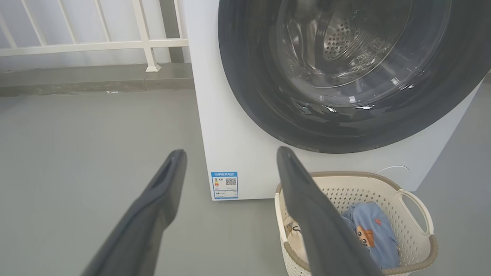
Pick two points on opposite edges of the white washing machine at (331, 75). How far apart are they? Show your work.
Real size ≈ 51.8 cm
Edges: (193, 75), (484, 75)
Apparent size = 484 - 193 = 291 px
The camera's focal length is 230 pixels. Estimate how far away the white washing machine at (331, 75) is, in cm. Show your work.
Distance = focal length * real size / apparent size = 230 * 51.8 / 291 = 40.9 cm
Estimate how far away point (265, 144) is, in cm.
51.4
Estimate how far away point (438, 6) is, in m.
0.374
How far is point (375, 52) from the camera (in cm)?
45.9
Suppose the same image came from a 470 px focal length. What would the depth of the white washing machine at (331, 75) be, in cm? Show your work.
Distance = focal length * real size / apparent size = 470 * 51.8 / 291 = 83.7 cm
